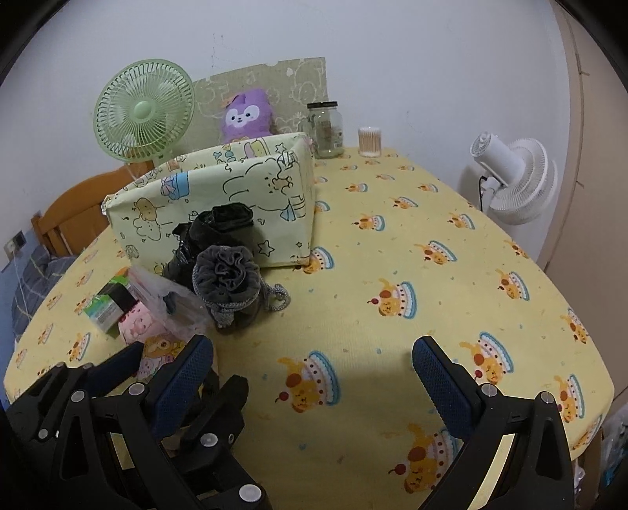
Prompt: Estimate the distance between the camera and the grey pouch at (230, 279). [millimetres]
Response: 129 millimeters

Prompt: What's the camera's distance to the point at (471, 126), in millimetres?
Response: 547 millimeters

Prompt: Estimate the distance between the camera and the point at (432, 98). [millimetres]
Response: 508 millimeters

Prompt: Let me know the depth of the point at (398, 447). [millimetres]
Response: 89 millimeters

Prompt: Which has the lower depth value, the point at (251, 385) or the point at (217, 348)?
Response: the point at (251, 385)

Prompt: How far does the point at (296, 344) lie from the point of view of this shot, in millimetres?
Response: 148 millimeters

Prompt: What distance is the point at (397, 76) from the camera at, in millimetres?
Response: 478 millimeters

